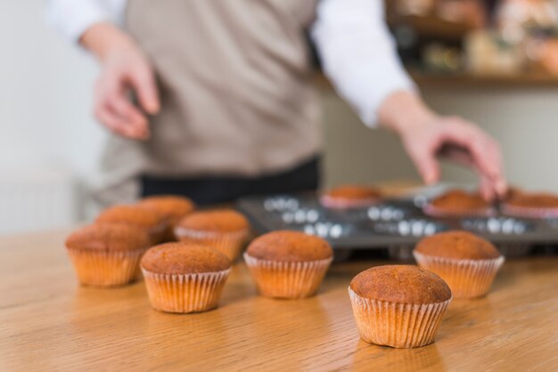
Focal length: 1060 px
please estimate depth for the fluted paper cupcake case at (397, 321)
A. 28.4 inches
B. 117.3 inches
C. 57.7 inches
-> A
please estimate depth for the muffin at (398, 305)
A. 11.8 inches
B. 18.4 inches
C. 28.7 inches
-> C
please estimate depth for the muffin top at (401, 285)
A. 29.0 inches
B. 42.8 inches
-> A
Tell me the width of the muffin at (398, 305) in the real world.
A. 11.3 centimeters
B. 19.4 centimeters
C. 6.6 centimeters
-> C
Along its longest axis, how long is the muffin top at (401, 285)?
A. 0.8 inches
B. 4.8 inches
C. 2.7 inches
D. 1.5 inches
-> C
